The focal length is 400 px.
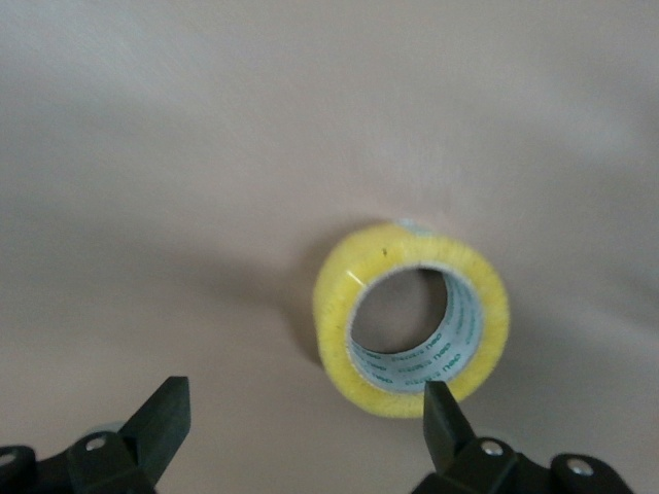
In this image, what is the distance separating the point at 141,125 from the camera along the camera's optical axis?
0.222 metres

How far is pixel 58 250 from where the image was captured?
230 millimetres

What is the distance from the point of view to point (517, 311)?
280 mm

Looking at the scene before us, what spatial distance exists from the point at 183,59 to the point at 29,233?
0.133 m

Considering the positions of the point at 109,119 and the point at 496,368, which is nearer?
the point at 109,119

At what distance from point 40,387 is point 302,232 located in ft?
0.622

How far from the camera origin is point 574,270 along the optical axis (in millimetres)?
279

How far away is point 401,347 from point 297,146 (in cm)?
14.6

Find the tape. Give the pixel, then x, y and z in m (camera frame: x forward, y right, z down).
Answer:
[412, 314], at (0.263, 0.052, 0.041)

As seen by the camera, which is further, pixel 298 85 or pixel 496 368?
pixel 496 368

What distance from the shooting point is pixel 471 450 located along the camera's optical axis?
107mm

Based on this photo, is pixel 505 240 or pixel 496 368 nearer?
pixel 505 240

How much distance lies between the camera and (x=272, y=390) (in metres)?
0.267

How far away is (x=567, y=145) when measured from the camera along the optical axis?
0.845ft

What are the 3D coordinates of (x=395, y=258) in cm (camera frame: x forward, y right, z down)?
(20.2, 3.2, 0.4)

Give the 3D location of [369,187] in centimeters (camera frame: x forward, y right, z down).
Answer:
(24.6, 2.2, -3.9)

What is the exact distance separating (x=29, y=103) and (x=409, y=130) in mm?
212

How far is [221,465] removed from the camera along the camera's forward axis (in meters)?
0.274
